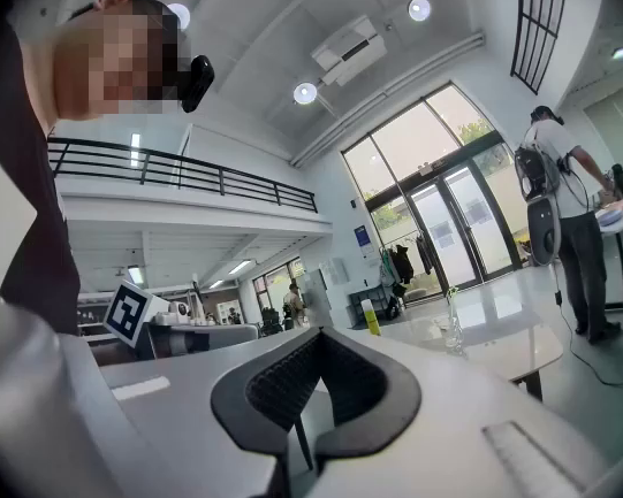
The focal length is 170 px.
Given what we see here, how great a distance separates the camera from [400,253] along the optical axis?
127.07 inches

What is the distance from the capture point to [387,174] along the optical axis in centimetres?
374.3

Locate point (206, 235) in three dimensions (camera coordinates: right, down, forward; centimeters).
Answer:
(-198.7, -25.2, 303.9)

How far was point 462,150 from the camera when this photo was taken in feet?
8.356

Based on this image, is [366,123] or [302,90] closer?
[302,90]

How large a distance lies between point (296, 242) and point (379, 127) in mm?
3903

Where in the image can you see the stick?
[450,297]

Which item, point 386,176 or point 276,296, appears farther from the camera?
point 276,296

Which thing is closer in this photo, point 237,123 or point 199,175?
point 199,175

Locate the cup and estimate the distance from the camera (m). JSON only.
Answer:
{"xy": [453, 335], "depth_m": 0.506}

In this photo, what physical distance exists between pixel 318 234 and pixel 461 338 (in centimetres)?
373.4

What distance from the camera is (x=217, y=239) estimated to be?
3.341 metres

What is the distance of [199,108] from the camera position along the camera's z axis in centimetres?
283.8

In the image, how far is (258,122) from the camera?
4.052 meters

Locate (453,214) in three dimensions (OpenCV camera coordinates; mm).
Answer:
(2878, -694, 2879)

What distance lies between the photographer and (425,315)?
2611mm

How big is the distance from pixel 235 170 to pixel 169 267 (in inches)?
116.77

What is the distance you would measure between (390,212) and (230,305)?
6.326 metres

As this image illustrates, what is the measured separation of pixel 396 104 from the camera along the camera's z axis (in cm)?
307.5
